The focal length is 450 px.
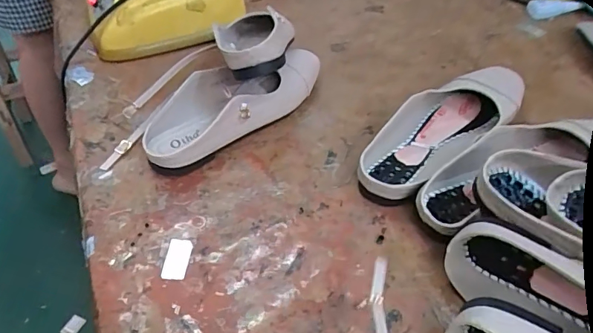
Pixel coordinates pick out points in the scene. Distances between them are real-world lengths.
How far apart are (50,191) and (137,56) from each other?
3.300 feet

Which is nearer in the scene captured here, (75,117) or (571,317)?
(571,317)

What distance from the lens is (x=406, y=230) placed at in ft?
1.362

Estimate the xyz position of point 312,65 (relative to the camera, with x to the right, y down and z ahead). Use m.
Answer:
(0.020, -0.126, 0.561)

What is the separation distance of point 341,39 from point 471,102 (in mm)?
213

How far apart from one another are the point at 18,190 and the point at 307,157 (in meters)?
1.364

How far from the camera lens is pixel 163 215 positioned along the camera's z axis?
426mm

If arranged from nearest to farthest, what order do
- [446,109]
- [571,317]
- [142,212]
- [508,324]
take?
[508,324]
[571,317]
[142,212]
[446,109]

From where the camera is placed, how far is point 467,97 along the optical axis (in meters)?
0.527

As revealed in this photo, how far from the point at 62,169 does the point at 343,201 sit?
1243 millimetres

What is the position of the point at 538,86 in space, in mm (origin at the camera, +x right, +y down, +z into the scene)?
(298, -99, 559)

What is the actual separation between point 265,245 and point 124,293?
0.403 feet

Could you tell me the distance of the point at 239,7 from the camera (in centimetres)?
63.1

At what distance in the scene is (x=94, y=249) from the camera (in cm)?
40.6

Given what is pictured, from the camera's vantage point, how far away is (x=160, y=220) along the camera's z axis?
1.387 ft

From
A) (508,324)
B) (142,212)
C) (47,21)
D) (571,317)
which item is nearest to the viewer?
(508,324)

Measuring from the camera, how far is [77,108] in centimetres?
55.4

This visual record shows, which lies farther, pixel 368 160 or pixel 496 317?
pixel 368 160

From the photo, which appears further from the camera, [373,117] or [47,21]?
[47,21]

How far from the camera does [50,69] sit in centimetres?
123.3

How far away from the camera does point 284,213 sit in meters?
0.427

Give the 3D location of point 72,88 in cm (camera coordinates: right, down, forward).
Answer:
(-29.2, -10.1, 59.0)

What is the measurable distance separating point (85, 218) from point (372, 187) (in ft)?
0.896
